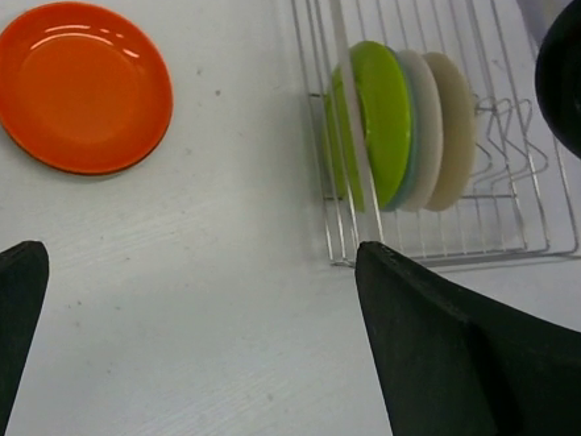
**Question:** distance camera the green plate at (378,75)
[millimetres]
**Answer:** Measured from the camera, the green plate at (378,75) is 415mm away.

**Question:** Along the direction of approach, how far does the orange plate at (79,88) lie ahead of the tips in millimetres?
**Answer:** Along where the gripper points, the separation between its tips and the orange plate at (79,88) is 264mm.

**Question:** distance left right from fingers to the green plate at (378,75) in millimetres?
**Answer:** Measured sideways from the fingers, the position of the green plate at (378,75) is 135mm right.

**Question:** How far do I need to slide sideways to line up with the orange plate at (79,88) in millimetres?
**Answer:** I need to move sideways to line up with the orange plate at (79,88), and the move is 113mm left.

